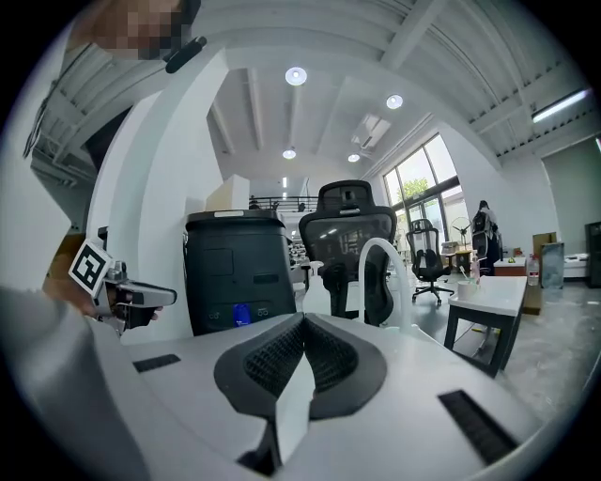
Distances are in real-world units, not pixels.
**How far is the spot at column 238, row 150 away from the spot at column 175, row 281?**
Approx. 7.55 meters.

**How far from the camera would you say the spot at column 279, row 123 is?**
Approx. 4.71 meters.

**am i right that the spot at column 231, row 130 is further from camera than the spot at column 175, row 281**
Yes.

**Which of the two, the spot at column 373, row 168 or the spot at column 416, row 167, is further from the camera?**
The spot at column 373, row 168.

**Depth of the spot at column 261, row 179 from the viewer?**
Approx. 6.17 meters.

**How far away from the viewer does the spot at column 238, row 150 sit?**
Approx. 5.83 meters.

